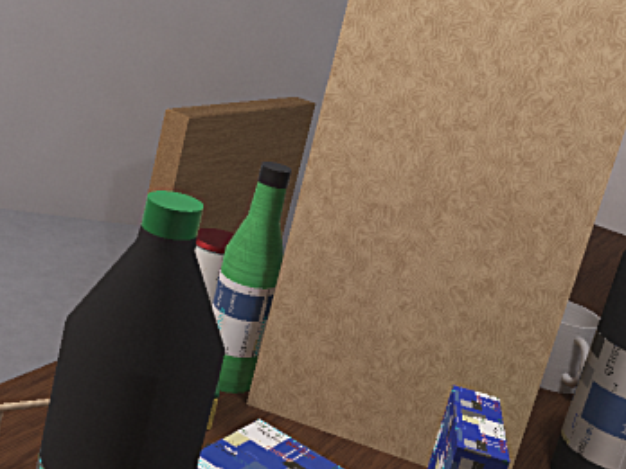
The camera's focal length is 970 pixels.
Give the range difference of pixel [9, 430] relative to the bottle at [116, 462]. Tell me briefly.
By about 12.6 in.
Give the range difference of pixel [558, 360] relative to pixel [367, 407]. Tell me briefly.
By about 9.2 in.
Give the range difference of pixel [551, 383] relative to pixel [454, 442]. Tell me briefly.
By about 20.5 in.
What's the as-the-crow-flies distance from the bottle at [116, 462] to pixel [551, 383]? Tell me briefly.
About 30.9 in.
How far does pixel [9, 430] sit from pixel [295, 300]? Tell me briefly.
Best guess: 11.1 in.
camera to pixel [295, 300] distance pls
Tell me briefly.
Somewhere near 36.5 in.
